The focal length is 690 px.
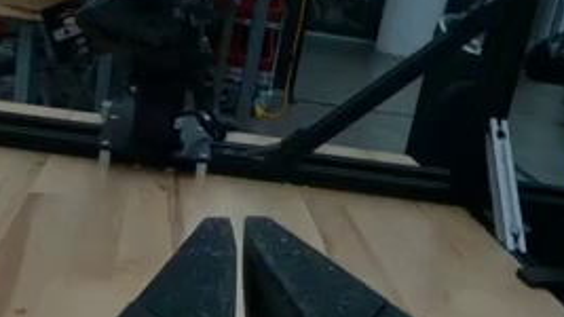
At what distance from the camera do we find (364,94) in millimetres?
841

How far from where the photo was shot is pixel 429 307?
58.3cm

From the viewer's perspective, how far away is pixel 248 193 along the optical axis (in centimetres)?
75.4

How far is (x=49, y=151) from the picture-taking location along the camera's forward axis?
0.75m

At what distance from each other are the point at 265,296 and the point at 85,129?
743mm

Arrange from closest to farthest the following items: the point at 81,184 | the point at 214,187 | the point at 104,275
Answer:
the point at 104,275 → the point at 81,184 → the point at 214,187

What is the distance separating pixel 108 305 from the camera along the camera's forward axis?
47.4 cm

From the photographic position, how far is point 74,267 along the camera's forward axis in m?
0.52

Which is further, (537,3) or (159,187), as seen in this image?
(537,3)

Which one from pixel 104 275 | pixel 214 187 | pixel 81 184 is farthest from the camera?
pixel 214 187

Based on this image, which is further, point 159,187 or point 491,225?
point 491,225

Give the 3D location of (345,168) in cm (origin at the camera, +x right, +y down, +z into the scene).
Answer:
(7.5, 1.1, 87.0)

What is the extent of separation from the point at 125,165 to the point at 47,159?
8.7 centimetres

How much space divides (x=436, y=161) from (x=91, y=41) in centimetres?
54.1

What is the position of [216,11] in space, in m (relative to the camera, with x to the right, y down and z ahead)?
(-0.057, -0.125, 0.576)

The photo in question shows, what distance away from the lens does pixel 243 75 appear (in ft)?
11.00

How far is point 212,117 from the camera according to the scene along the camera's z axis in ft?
2.61

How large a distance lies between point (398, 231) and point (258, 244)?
25.75 inches

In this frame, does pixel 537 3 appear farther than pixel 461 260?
Yes

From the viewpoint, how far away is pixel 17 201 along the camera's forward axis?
603mm

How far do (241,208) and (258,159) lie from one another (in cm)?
11.1

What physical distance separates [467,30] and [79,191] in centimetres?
47.6

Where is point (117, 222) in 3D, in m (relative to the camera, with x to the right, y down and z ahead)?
(-0.150, 0.058, 0.608)
